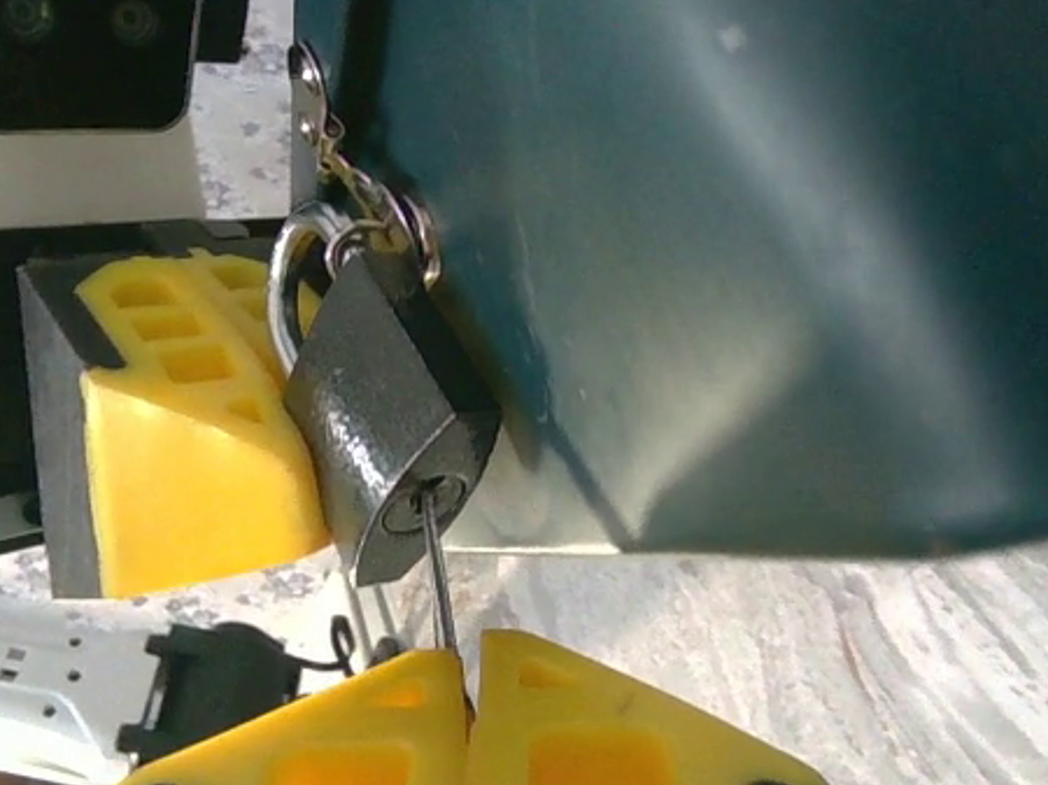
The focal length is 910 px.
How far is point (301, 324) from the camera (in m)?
0.134
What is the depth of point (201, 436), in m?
0.121
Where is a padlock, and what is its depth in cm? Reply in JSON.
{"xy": [392, 404], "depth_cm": 10.7}
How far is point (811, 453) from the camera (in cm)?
6.0
